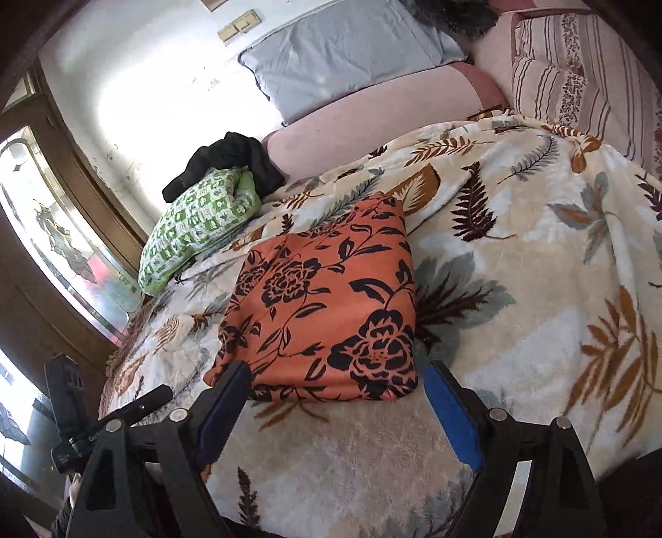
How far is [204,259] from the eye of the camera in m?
0.678

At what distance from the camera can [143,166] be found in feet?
2.968

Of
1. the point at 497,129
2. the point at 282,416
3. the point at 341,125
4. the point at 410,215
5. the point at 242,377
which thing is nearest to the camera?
the point at 242,377

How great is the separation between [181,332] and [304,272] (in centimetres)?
33.4

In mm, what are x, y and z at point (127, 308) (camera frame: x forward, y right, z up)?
(951, -1036, -81)

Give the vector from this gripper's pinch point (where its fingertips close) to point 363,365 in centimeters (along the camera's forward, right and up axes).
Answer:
(4.1, 1.8, -1.4)

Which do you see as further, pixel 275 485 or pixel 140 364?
pixel 140 364

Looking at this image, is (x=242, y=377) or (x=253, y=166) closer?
(x=242, y=377)

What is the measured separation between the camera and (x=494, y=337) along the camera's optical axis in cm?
17.8

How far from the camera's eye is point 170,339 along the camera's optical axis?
0.462 meters

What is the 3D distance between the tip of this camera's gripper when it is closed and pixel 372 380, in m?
0.050

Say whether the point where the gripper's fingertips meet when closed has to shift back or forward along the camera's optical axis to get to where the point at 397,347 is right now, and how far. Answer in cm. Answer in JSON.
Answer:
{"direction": "forward", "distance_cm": 4.4}

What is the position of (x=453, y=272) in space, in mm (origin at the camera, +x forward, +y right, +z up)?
(246, 123, 20)

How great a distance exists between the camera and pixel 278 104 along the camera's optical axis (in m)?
0.637

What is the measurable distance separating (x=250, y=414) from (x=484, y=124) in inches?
29.04

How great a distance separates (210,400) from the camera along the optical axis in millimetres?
80

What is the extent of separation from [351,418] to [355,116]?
68.9 cm

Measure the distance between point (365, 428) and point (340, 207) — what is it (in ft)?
1.363

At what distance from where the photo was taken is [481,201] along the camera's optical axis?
11.81 inches

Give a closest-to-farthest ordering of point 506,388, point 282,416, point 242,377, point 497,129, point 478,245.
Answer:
1. point 242,377
2. point 506,388
3. point 282,416
4. point 478,245
5. point 497,129

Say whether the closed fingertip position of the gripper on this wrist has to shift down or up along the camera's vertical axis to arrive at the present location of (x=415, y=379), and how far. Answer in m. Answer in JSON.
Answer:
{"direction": "down", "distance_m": 0.023}

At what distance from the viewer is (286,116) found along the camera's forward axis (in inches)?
26.07

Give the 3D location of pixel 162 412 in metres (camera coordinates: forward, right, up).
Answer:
(0.304, -0.278, -0.193)

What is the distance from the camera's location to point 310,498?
15.6 centimetres

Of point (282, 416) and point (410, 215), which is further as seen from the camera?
point (410, 215)

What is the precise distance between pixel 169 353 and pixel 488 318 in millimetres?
508

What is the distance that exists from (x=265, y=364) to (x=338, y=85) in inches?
30.46
